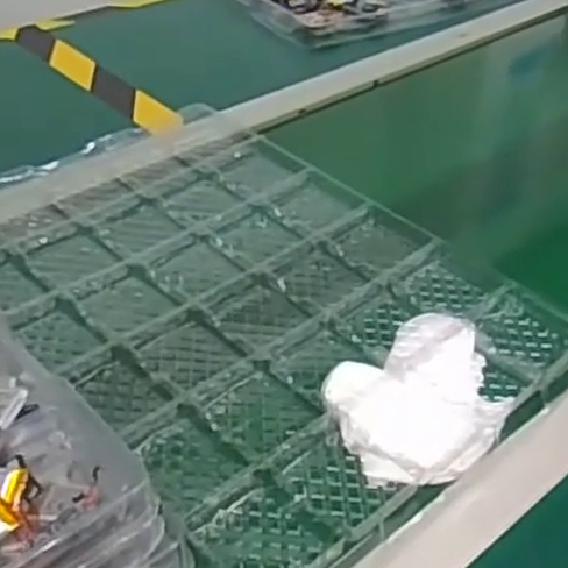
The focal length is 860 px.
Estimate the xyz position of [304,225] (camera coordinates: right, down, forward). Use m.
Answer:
(0.017, -0.046, 0.682)

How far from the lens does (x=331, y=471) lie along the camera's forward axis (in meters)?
0.498

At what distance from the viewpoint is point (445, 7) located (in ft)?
3.574

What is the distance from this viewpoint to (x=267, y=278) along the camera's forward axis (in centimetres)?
63.5

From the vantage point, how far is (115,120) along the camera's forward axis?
33.15 inches

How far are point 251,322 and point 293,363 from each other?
5.0 centimetres

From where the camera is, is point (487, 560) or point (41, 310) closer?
point (487, 560)

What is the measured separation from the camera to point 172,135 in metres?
0.790

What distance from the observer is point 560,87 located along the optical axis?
1.164m

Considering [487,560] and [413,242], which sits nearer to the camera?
[487,560]

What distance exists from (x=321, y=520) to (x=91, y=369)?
186 mm

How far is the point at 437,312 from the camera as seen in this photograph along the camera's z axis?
60.2 cm

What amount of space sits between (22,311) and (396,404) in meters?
0.262

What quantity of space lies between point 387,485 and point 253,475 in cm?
7.8

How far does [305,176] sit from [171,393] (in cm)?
26.2

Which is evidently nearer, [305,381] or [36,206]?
[305,381]

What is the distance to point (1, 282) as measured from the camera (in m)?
0.629

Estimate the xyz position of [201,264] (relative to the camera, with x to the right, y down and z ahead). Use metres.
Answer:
(-0.060, -0.014, 0.647)

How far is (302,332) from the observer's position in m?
0.589

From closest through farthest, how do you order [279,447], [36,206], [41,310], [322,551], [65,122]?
[322,551] < [279,447] < [41,310] < [36,206] < [65,122]

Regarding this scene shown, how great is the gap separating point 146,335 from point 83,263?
0.325ft

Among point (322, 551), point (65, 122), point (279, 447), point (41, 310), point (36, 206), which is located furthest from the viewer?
point (65, 122)

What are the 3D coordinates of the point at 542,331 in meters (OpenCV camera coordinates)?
(0.181, 0.033, 0.591)
